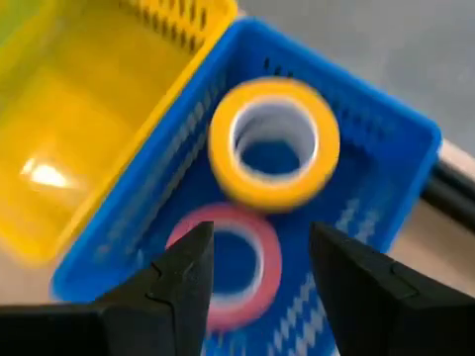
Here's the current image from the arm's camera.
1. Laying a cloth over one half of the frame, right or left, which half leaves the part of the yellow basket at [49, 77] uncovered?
right
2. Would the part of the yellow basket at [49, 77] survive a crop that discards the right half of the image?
yes
